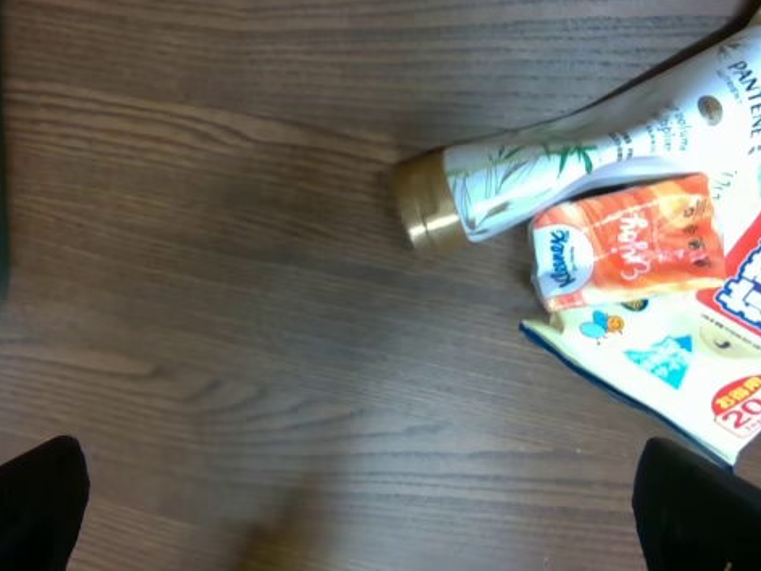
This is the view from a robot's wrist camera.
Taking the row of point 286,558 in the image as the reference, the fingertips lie above it.
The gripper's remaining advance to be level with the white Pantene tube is 138 millimeters.
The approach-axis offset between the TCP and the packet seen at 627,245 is 146 millimeters.
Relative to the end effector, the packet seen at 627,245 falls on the right.
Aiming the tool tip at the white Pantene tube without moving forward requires 157 millimeters right and 46 millimeters up.
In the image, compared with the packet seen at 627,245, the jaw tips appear lower.
